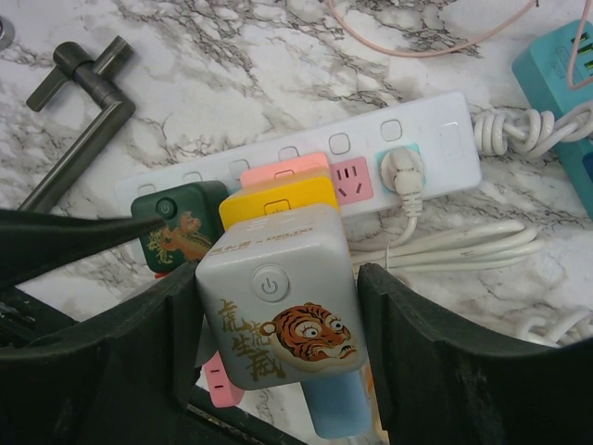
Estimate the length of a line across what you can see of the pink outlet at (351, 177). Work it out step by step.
Real size ≈ 3.3 cm
Edges: (347, 161), (357, 201)
Size in the image = √((357 − 347)² + (201 − 161)²) = 41 px
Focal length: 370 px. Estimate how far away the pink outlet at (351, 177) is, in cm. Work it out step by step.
Depth = focal length × real size ÷ size in the image = 370 × 3.3 ÷ 41 = 29.8 cm
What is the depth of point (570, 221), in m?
0.30
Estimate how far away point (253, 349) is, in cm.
13.4
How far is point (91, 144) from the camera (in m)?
0.34
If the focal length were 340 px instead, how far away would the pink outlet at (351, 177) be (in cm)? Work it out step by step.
Depth = focal length × real size ÷ size in the image = 340 × 3.3 ÷ 41 = 27.4 cm
